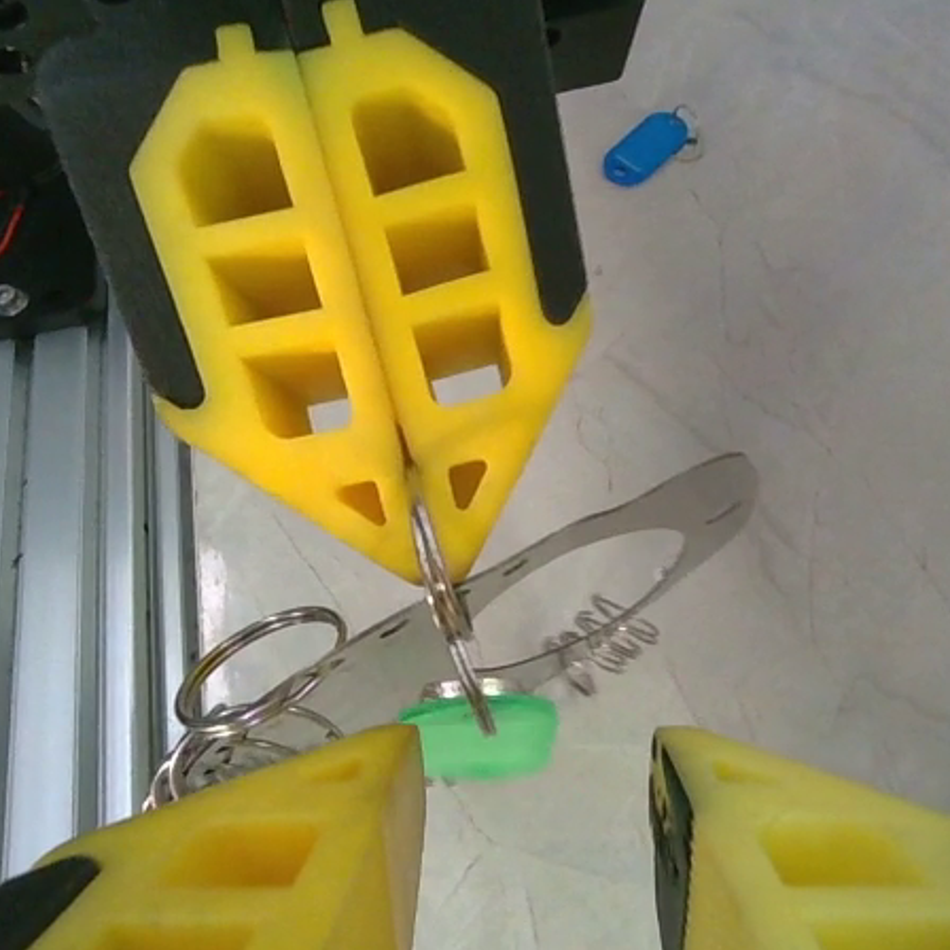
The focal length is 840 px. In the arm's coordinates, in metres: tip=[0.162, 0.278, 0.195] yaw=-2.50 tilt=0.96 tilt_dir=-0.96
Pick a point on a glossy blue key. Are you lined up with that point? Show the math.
Glossy blue key: at (658, 136)
Spot straight below the gripper: (516, 859)
Offset right in the picture ≈ 0.066 m
Offset up in the picture ≈ 0.300 m
Picture right, in the arm's axes = (cos(yaw), sin(yaw)) = (cos(-2.50), sin(-2.50)) = (-0.801, -0.598)
Picture up, in the arm's axes = (-sin(yaw), cos(yaw)) = (0.598, -0.801)
Move = offset right × picture right + offset up × picture up = 0.066 × (-0.801, -0.598) + 0.300 × (0.598, -0.801) = (0.127, -0.280) m
Target = tip + move = (0.162, 0.278) + (0.127, -0.280) = (0.289, -0.002) m
Length of the move = √(0.127² + (-0.280)²) = 0.307 m
Lined up (within 0.02 m)? 0.307 ≥ 0.02, so no
